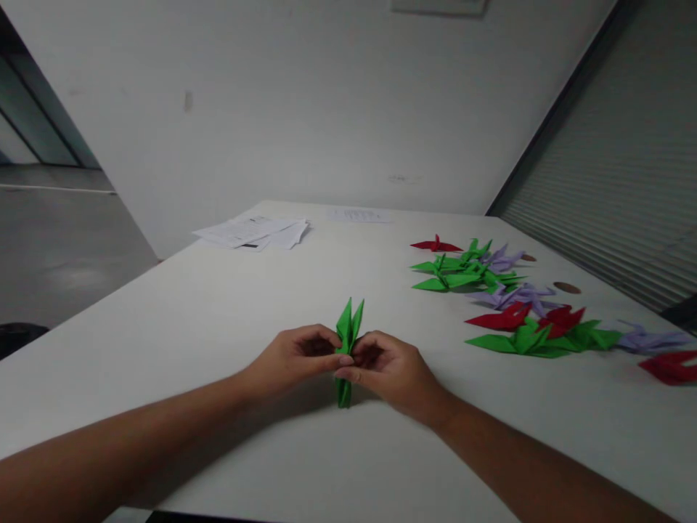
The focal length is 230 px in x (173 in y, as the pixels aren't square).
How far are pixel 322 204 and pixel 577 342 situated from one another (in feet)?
3.216

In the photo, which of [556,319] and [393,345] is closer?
[393,345]

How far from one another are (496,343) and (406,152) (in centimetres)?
101.7

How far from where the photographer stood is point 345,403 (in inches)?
11.65

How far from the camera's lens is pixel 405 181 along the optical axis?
1.096 m

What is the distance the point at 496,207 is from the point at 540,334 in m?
0.994

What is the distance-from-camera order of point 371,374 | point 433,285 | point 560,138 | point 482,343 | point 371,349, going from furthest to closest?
1. point 560,138
2. point 433,285
3. point 482,343
4. point 371,349
5. point 371,374

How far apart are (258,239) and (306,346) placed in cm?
50.9

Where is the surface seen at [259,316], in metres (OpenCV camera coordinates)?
(-0.205, 0.167, 0.522)

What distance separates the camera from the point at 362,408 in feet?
1.000

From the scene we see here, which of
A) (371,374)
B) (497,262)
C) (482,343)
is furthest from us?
(497,262)

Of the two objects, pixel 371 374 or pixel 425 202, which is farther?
pixel 425 202

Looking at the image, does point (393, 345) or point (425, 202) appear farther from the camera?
point (425, 202)

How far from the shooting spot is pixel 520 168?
1020 millimetres

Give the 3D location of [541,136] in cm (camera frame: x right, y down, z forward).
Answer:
(75.5, -65.1, 93.5)

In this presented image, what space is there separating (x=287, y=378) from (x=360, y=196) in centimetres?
101.5

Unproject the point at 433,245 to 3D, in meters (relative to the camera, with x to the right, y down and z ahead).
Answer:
(0.261, -0.067, 0.722)

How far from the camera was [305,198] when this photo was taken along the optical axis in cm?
104.8

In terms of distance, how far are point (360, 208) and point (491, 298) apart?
0.746m

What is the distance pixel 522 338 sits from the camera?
40.2 cm

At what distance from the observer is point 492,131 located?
0.975 m

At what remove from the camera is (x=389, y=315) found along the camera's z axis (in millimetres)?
465

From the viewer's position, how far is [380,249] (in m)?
0.715
